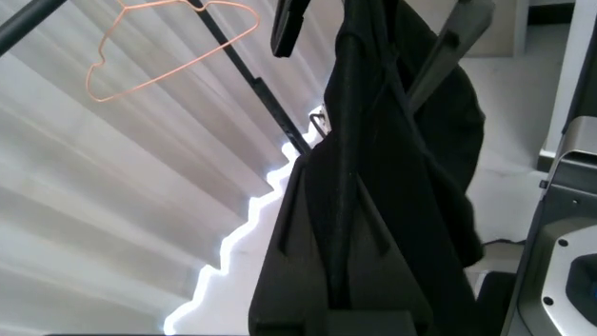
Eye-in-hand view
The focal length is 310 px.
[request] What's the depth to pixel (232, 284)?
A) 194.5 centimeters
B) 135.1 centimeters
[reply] B
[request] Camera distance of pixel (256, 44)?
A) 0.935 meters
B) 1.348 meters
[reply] B
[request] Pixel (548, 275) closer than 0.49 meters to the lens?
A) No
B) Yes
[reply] B
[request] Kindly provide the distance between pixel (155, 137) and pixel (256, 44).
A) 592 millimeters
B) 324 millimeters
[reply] A
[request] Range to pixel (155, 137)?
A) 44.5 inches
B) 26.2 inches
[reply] A
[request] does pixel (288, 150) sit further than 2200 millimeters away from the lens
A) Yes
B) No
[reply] B
